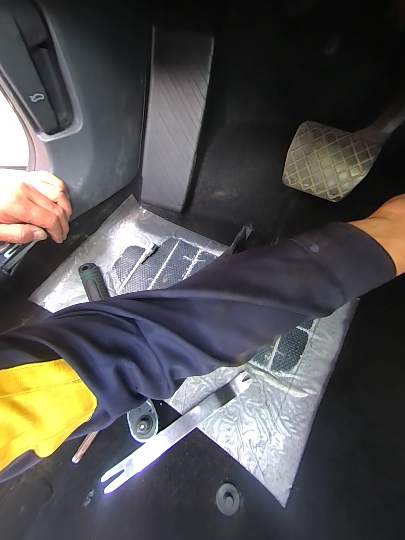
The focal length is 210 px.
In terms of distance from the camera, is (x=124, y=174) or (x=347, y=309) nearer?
(x=347, y=309)

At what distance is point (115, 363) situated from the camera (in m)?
0.152

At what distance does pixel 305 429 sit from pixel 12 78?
1.897ft

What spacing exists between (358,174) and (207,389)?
358 mm

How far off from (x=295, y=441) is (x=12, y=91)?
58.7cm

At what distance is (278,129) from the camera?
407 millimetres

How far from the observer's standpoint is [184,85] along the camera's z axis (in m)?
0.353

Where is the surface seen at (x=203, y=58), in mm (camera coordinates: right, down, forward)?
(1, -315, 329)

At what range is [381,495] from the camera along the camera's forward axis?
17.9cm

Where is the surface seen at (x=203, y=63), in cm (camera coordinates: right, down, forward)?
(0.1, -31.0, 33.2)

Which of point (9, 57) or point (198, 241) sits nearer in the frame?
point (9, 57)

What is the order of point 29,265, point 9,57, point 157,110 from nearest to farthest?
point 9,57 → point 29,265 → point 157,110

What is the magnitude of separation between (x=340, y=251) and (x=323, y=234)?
0.025 metres

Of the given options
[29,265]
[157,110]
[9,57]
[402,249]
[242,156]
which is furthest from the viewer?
[242,156]

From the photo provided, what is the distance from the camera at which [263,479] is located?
25.3 cm

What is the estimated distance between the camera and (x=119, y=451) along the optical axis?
0.270 m

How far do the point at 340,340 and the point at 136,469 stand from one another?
35.2 cm

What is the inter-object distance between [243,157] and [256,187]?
0.199ft

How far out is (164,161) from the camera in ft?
1.361

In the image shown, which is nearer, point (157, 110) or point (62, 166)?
point (62, 166)

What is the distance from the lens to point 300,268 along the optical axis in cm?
19.4

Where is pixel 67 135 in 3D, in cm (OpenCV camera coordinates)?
(-20.8, -20.6, 32.6)

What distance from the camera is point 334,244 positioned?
0.658 ft
